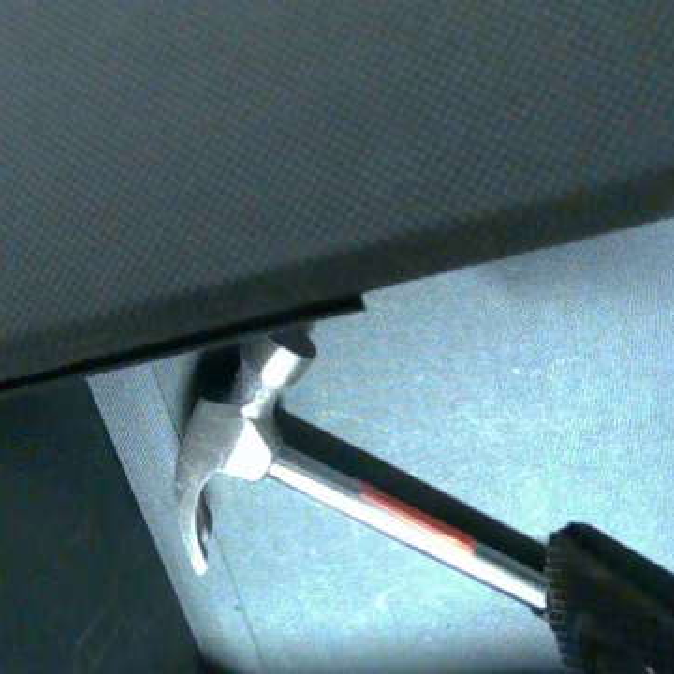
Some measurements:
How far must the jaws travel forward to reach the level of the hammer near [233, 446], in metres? Around 0.055 metres
